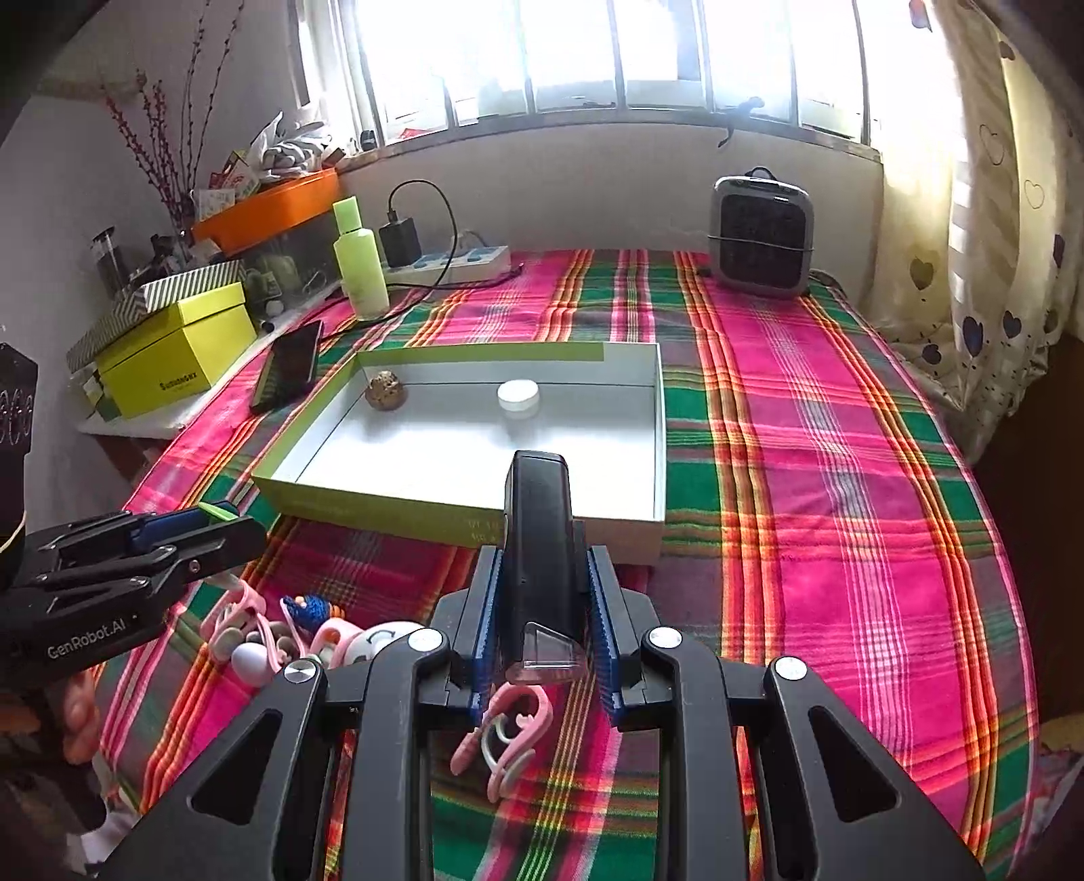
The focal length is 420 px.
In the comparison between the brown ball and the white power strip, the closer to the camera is the brown ball.
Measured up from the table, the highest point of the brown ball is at 2.8 centimetres.
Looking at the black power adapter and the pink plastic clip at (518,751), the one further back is the black power adapter.
